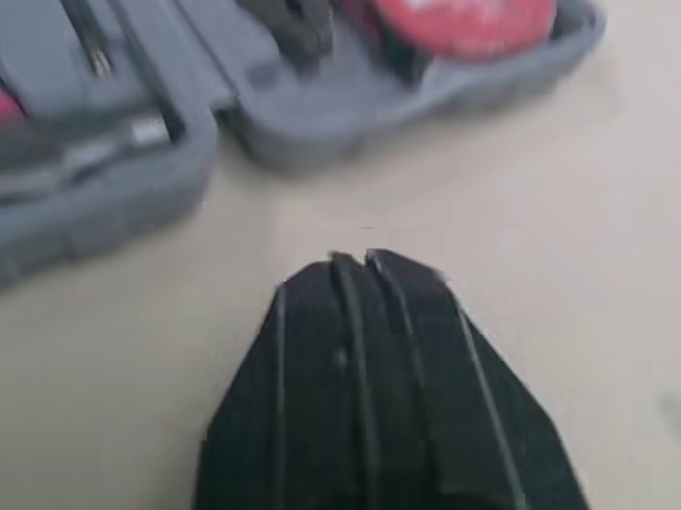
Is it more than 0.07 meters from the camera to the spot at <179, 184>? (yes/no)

yes

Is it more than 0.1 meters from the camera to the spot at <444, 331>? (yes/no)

no

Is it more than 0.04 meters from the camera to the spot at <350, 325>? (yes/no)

yes

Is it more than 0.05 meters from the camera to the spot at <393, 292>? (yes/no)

yes

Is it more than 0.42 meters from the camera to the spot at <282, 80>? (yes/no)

no

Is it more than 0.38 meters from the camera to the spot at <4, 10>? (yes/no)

no

